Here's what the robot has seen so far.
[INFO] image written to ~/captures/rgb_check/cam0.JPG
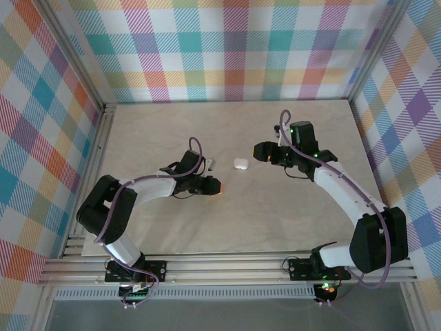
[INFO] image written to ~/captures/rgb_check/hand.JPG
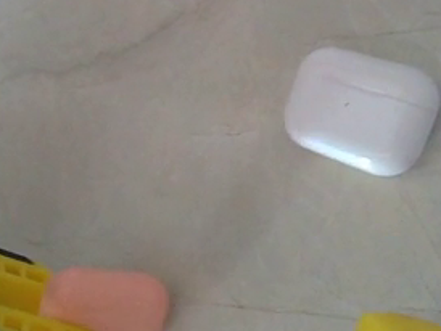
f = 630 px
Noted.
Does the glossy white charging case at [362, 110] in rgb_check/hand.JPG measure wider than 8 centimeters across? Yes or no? No.
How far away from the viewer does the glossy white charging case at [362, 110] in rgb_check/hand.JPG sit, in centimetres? 24.8 centimeters.
